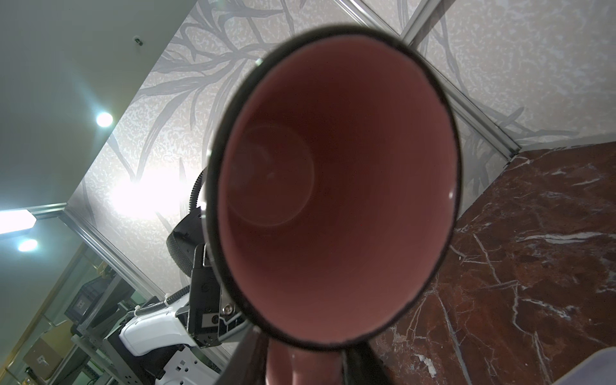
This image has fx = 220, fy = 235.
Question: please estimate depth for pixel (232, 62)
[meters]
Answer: 0.647 meters

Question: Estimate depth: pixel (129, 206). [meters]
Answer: 0.717 meters

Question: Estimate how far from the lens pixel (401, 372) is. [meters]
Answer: 0.400 meters

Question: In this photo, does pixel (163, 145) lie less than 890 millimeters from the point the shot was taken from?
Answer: yep

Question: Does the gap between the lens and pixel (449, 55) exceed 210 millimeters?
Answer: yep

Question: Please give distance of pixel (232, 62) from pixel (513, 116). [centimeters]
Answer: 75.0 centimeters

